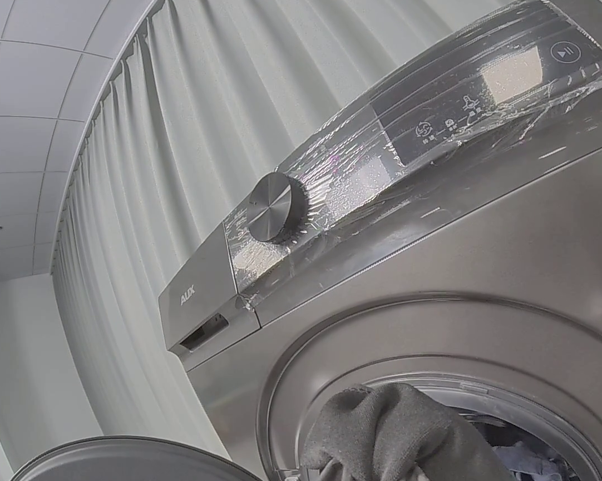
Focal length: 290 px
I need to know: is the spot at (291,208) over 9.2 centimetres from the camera?
Yes
Estimate the distance that separates the spot at (291,208) and the spot at (554,274).
18.8 centimetres
In terms of distance to the camera, which is greater: the spot at (554,274) or the spot at (163,236)?
The spot at (163,236)
Need the camera-distance difference: the spot at (133,177) minus the spot at (561,215).
147.5 centimetres
Please give distance of the spot at (504,125) from the spot at (133,177).
183.5 centimetres
So how far is the spot at (163,236) from the spot at (561,215)?
147.8 centimetres
